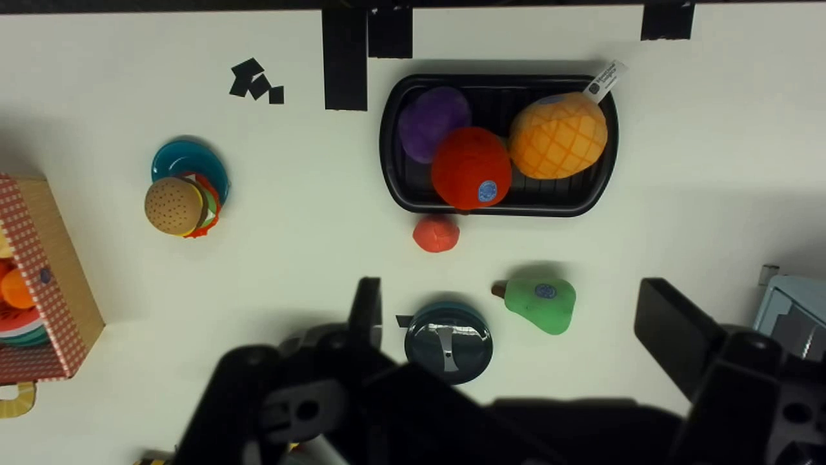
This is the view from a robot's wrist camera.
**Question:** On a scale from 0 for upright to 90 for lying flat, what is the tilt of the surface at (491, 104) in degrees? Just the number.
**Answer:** 87

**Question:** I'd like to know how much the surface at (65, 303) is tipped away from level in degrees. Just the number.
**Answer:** 82

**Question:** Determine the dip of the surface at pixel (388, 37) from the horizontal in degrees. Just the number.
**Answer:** 1

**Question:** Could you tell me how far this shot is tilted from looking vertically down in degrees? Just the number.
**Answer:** 20

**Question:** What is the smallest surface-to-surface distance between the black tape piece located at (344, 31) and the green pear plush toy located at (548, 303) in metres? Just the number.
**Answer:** 0.264

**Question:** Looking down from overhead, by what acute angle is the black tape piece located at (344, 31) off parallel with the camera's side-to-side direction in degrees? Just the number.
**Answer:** 88

